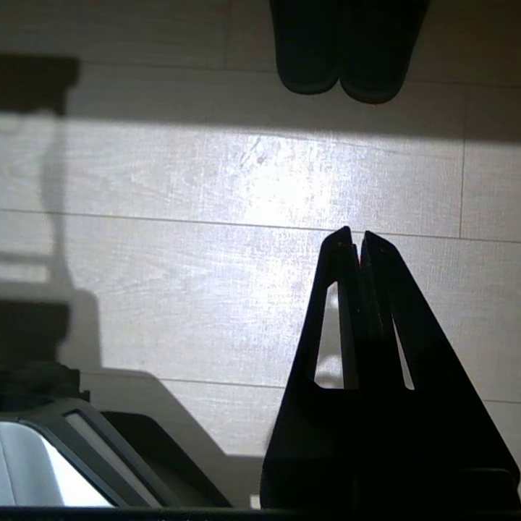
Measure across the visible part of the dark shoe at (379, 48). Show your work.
Real size: about 8.1 cm
Opposite edges: (345, 44), (411, 53)
Size in pixels = sqrt((411 - 345)^2 + (53 - 44)^2) = 67 px
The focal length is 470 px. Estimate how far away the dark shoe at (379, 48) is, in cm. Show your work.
Distance = focal length * real size / size in pixels = 470 * 8.1 / 67 = 56.8 cm
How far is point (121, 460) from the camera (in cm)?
37.8
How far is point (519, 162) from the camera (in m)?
0.582
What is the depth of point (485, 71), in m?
0.586
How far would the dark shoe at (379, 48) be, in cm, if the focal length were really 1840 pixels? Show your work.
Distance = focal length * real size / size in pixels = 1840 * 8.1 / 67 = 222.4 cm
